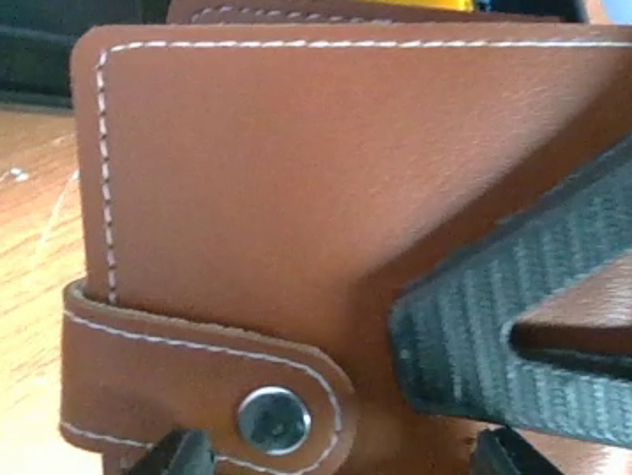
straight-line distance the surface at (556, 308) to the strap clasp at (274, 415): 40 mm
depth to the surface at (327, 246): 93 mm
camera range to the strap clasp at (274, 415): 91 mm
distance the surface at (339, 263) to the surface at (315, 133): 18 mm
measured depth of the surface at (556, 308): 90 mm
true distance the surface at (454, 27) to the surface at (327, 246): 33 mm
